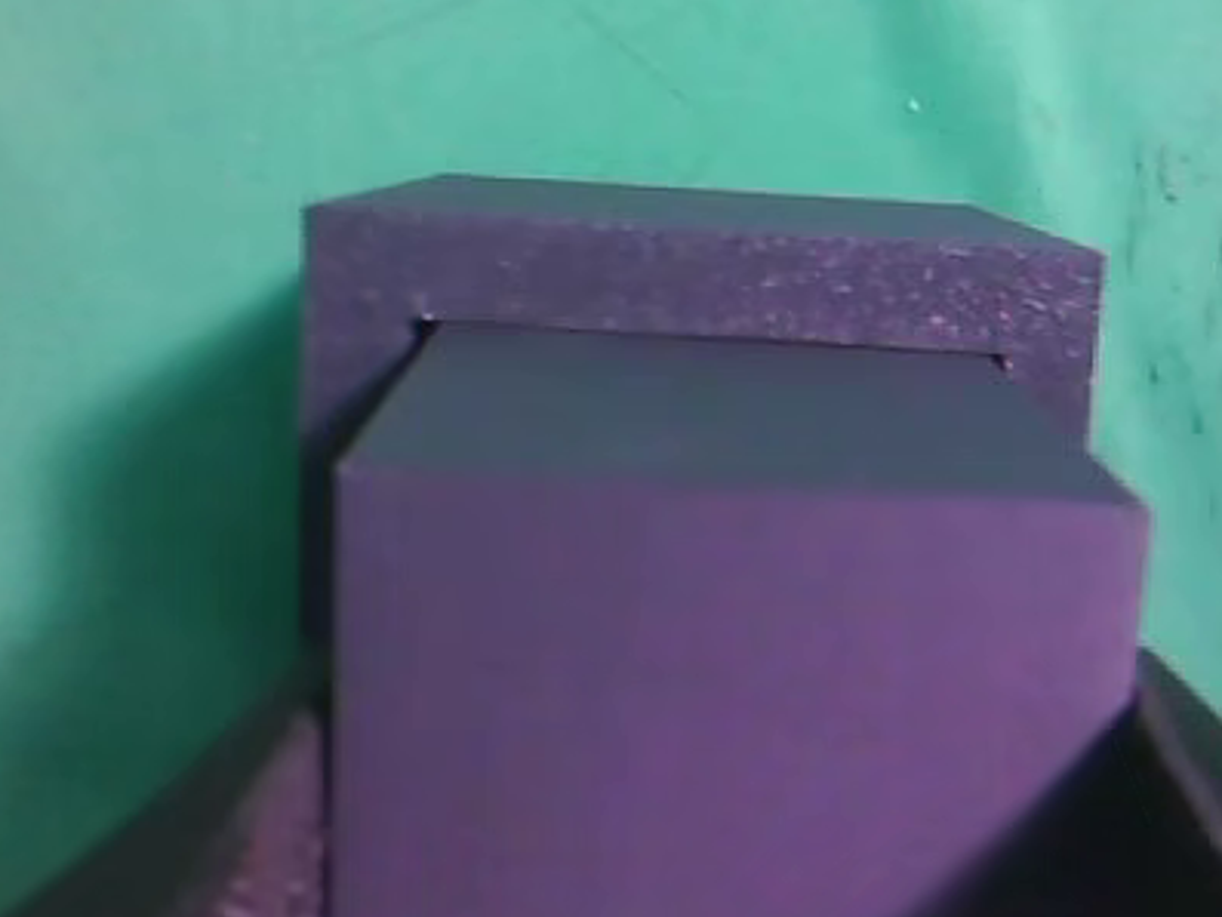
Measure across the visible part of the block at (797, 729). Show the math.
True span ≈ 5.1 cm
Edge pixels: (335, 721), (1098, 735)
Span in the image = √((1098 - 335)² + (735 - 721)²) = 763 px
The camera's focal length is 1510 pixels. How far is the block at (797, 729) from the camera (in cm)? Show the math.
Depth = focal length × true span / span in the image = 1510 × 5.1 / 763 = 10.1 cm
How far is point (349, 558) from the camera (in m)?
0.097
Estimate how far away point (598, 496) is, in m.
0.096
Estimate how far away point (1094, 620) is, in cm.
10.0
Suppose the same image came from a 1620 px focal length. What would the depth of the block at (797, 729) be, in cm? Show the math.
Depth = focal length × true span / span in the image = 1620 × 5.1 / 763 = 10.8 cm
